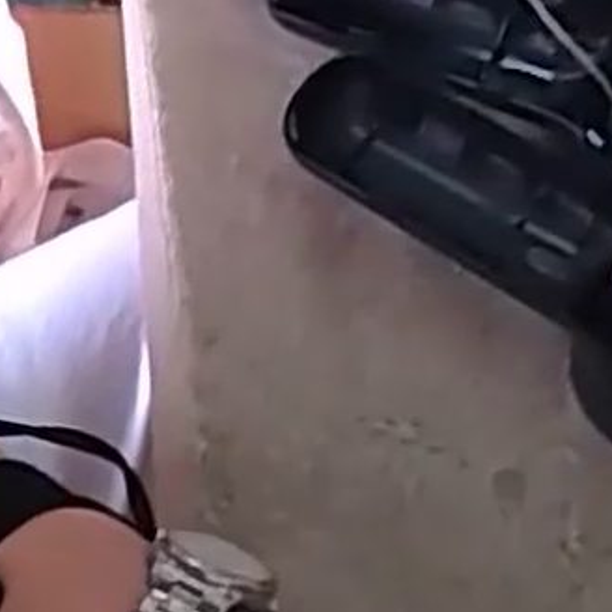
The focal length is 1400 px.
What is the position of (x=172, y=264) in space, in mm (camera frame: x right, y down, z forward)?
(-37, -12, 388)

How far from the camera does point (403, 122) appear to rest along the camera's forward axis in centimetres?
38.4

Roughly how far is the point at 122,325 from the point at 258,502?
0.698ft

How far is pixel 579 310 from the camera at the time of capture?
370 mm

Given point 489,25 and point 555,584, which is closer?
point 555,584

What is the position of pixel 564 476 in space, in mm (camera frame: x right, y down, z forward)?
(68, 45, 372)

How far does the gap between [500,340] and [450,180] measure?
47 mm

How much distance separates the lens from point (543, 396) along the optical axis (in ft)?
1.261

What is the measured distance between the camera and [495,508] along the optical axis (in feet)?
1.199

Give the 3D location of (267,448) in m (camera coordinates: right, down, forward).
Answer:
(-0.010, 0.037, 0.359)

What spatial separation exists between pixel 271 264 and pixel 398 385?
0.049 meters

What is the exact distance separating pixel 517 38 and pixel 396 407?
0.116m

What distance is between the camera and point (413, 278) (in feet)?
1.279

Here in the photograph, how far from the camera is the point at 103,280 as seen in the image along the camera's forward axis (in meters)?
0.554

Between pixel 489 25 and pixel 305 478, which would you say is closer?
pixel 305 478

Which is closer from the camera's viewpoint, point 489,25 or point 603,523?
point 603,523

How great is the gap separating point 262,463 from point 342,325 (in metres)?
0.049

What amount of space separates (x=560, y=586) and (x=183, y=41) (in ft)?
0.619

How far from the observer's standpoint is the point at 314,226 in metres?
0.391

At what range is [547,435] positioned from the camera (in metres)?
0.378

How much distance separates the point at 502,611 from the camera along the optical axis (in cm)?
35.2
